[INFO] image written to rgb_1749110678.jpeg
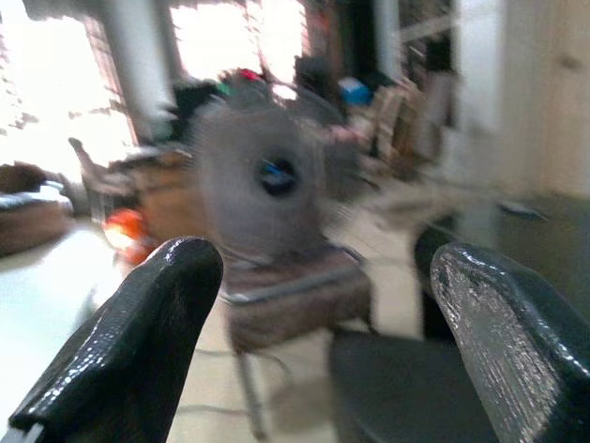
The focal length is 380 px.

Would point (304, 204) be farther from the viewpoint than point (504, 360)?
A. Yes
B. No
A
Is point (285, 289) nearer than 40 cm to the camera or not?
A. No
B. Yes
A
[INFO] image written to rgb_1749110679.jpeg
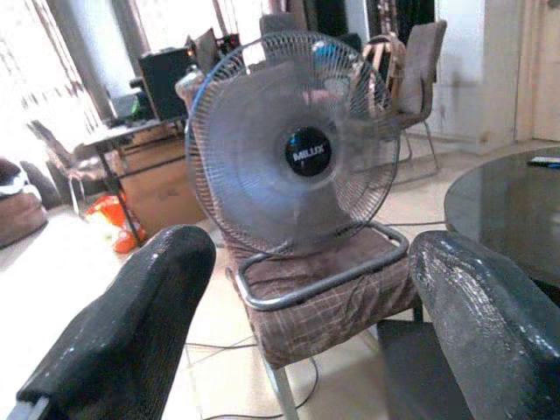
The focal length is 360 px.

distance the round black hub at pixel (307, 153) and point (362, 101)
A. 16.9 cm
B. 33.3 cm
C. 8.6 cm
A
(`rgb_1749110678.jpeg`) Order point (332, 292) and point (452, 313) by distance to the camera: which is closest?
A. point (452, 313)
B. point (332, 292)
A
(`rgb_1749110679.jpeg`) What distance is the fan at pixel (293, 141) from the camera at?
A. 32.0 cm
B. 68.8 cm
B
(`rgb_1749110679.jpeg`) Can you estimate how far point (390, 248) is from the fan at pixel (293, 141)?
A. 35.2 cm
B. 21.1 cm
A
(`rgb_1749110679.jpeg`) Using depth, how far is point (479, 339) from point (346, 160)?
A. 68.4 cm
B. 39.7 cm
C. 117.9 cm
A
